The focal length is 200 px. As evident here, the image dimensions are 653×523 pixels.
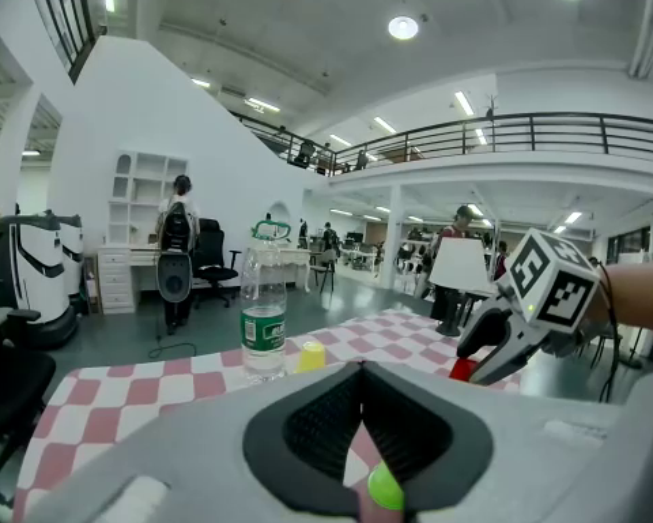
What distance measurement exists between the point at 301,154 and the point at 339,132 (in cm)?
310.2

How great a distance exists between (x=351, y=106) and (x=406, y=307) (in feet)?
19.090

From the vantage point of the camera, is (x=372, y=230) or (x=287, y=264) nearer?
(x=287, y=264)

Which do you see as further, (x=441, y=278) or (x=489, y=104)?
(x=489, y=104)

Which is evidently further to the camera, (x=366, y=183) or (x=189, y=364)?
(x=366, y=183)

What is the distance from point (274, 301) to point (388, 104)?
7102mm

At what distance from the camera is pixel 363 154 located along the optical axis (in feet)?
17.920

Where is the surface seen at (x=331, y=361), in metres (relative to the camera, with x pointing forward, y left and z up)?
(0.510, -0.007, -0.261)

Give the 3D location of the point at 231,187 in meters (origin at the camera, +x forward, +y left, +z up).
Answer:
(2.995, 1.463, 1.117)

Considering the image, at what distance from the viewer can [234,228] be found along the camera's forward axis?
313.9 cm

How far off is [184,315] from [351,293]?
2.881 metres

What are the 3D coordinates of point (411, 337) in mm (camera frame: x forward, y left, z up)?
(660, -293, -270)

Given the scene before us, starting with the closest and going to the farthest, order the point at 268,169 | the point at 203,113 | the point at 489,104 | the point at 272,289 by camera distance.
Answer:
the point at 272,289 → the point at 203,113 → the point at 268,169 → the point at 489,104

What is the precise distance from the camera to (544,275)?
0.122 m

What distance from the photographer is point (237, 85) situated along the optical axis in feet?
17.644

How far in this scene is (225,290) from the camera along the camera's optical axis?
319.8cm

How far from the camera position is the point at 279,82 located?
209.03 inches

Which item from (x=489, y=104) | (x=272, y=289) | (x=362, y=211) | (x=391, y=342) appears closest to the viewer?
(x=272, y=289)

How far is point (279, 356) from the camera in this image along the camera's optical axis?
402 mm

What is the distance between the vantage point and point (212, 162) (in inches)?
107.61

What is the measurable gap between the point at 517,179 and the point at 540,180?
1.225 feet

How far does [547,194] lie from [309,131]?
298.75 inches

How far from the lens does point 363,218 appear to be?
24.937 ft
